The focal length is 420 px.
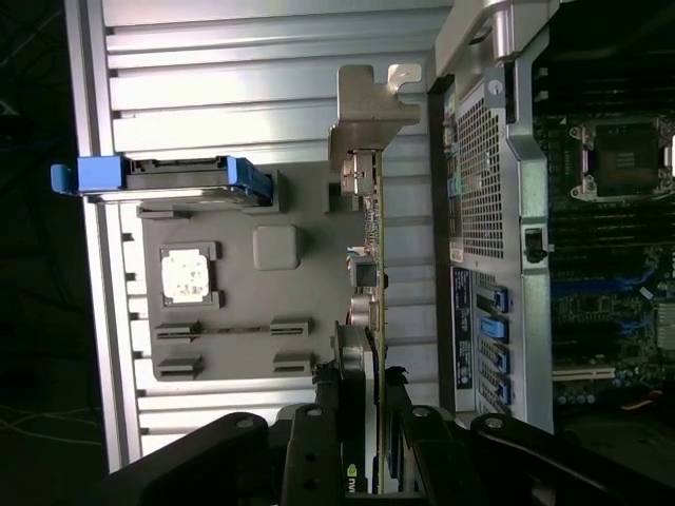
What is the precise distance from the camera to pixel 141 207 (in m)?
0.364

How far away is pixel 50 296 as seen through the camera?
124.1cm

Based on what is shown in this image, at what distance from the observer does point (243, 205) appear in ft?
1.142

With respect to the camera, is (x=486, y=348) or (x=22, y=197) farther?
(x=22, y=197)

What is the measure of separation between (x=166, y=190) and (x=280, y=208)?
0.125 m

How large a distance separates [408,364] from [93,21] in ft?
1.504

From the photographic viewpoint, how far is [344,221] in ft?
1.319

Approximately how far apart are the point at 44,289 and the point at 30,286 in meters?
0.047

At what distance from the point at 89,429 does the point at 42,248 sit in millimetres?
576

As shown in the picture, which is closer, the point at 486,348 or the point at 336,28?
the point at 486,348

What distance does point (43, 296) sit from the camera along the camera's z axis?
1238 mm

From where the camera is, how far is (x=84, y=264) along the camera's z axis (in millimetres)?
1228

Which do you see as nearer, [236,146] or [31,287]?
[236,146]

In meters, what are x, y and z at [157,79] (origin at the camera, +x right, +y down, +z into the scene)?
(-0.175, -0.175, 0.402)

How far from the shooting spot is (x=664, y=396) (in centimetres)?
35.5

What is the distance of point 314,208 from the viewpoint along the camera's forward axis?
0.402 m

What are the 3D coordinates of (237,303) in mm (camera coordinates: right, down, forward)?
(-97, 44, 408)
